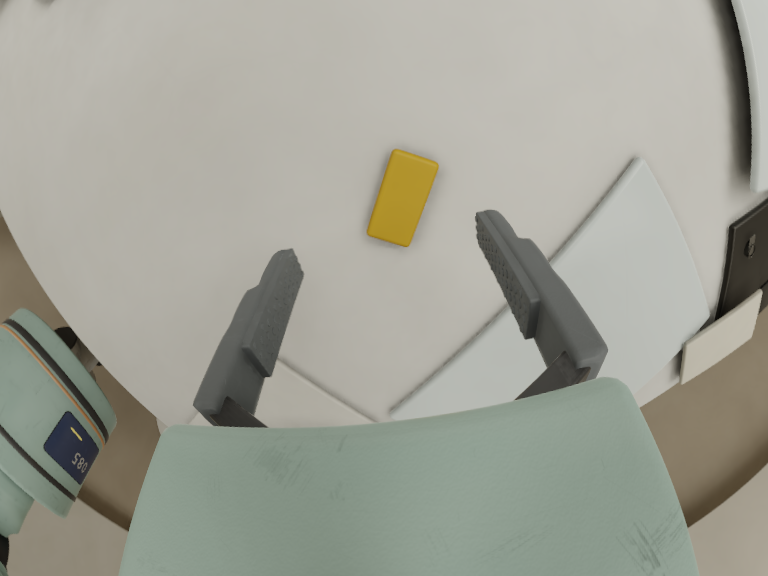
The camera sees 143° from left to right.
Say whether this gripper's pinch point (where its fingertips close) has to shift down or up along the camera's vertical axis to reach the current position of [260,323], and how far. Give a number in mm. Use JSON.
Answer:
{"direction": "down", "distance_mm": 31}

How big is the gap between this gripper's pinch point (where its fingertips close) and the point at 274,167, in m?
0.092

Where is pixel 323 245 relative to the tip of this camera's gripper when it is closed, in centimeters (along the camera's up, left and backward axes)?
(0.8, 3.9, -6.0)

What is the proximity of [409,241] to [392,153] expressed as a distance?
0.174 ft

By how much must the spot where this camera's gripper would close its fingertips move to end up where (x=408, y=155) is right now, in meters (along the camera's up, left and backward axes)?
(0.053, -0.013, -0.023)

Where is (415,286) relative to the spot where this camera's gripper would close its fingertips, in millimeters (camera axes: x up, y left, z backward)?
(-18, -21, -74)

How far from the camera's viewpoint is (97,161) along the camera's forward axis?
0.510ft

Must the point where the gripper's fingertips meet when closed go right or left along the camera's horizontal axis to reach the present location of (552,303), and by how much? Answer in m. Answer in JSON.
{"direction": "right", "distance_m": 0.043}

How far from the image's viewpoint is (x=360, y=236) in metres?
0.190

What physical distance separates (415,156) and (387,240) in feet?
0.172

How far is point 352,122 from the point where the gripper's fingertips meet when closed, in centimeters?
7.8

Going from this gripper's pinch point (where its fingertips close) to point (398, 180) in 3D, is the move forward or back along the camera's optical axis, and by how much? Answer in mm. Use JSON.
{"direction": "forward", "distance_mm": 30}

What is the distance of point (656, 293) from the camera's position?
0.194m

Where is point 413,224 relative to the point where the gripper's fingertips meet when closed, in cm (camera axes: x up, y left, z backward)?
(1.8, -1.7, -4.3)

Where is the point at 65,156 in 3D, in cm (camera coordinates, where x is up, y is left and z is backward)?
(11.6, 28.1, -14.8)

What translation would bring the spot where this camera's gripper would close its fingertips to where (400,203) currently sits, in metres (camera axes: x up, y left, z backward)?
(0.029, -0.009, -0.037)

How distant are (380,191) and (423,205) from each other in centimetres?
2.6

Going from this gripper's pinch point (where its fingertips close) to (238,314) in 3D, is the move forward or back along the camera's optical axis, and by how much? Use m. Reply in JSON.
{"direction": "back", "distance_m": 0.034}

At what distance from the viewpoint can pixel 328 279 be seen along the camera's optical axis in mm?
206

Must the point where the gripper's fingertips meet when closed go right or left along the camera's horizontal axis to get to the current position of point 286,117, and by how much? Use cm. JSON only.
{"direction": "left", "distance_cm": 5.7}
